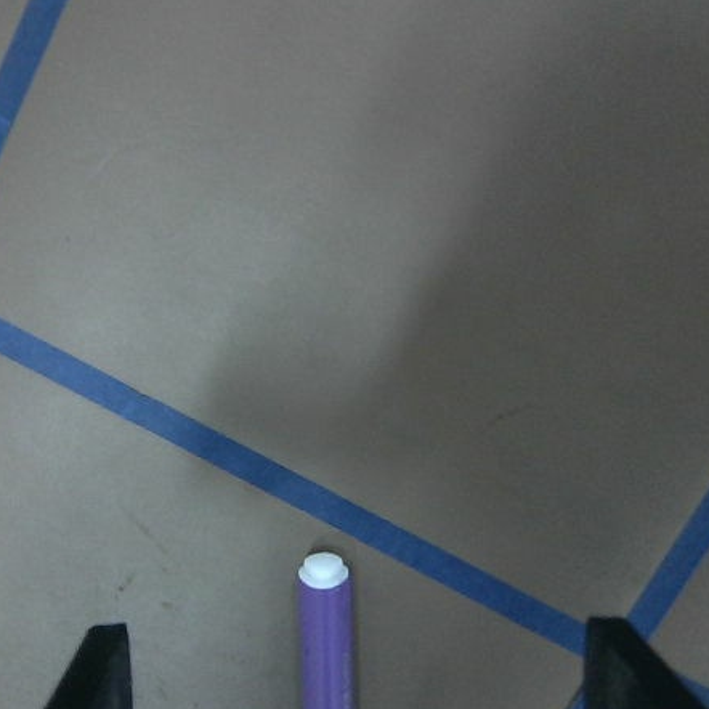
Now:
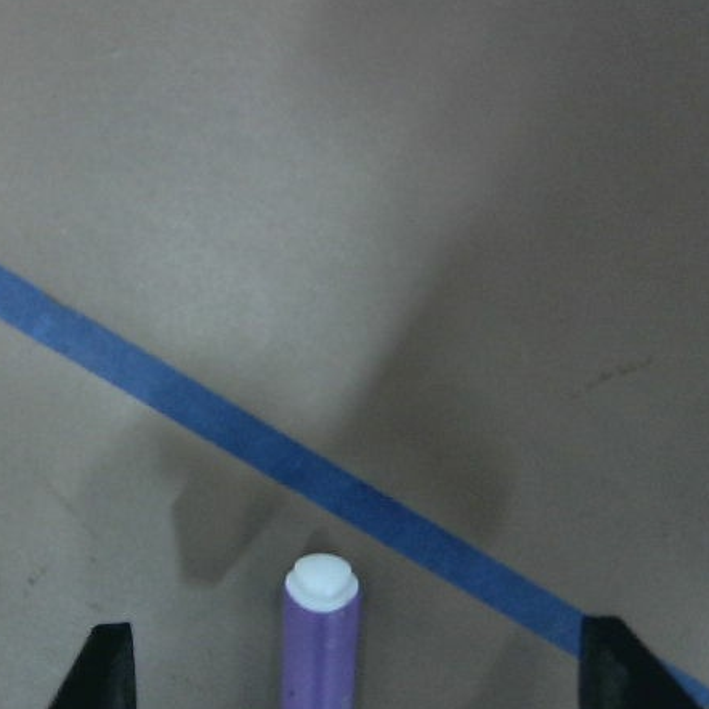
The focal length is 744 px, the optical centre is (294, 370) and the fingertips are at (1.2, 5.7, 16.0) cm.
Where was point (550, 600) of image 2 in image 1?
[484, 576]
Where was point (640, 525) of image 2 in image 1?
[536, 518]
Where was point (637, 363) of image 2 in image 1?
[518, 407]
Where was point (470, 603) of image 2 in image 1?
[429, 582]
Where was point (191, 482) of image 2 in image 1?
[230, 508]
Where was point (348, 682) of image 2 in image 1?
[348, 642]
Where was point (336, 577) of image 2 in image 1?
[333, 566]
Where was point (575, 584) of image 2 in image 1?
[499, 563]
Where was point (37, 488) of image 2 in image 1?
[125, 520]
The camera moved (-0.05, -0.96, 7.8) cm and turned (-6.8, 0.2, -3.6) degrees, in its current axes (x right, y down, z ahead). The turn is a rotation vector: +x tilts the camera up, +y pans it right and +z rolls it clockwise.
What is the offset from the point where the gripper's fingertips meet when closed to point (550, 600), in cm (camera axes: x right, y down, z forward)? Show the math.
Same point in image 1: (484, 576)
Lens distortion: small
Corrected for the turn = (484, 576) rotated by (6.8, -0.2, 3.6) degrees = (466, 494)
Shift in y = 494 − 600 = -106 px
Pixels from centre = 494 − 370 = 124 px
Depth = (focal length × move down − pixels from centre × move ahead) ÷ shift = (744 × (-0.96) − 124 × 7.8) ÷ (-106) = (-714.24 − 967.2) ÷ (-106) = -1681.44 ÷ (-106) = 15.9 cm
Right of the camera = (x − centre x) × depth ÷ focal length = (550 − 294) × 15.9 ÷ 744 = 5.5 cm
Down from the camera = (y − centre y) × depth ÷ focal length = (600 − 370) × 15.9 ÷ 744 = 4.9 cm
Offset = (right, down, depth) − fingertips = (5.5, 4.9, 15.9) − (1.2, 5.7, 16.0) = (4.3, -0.8, -0.1) cm
Between the fingers? maybe
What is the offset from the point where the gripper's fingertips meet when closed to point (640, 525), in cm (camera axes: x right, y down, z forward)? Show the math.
Same point in image 1: (536, 518)
Lens distortion: small
Corrected for the turn = (536, 518) rotated by (6.8, -0.2, 3.6) degrees = (522, 442)
Shift in x = 522 − 640 = -118 px
Pixels from centre = 522 − 294 = 228 px
Depth = (focal length × move right − pixels from centre × move ahead) ÷ shift = (744 × (-0.05) − 228 × 7.8) ÷ (-118) = (-37.2 − 1778.4) ÷ (-118) = -1815.6 ÷ (-118) = 15.4 cm
Right of the camera = (x − centre x) × depth ÷ focal length = (640 − 294) × 15.4 ÷ 744 = 7.2 cm
Down from the camera = (y − centre y) × depth ÷ focal length = (525 − 370) × 15.4 ÷ 744 = 3.2 cm
Offset = (right, down, depth) − fingertips = (7.2, 3.2, 15.4) − (1.2, 5.7, 16.0) = (6.0, -2.5, -0.6) cm
Between the fingers? no
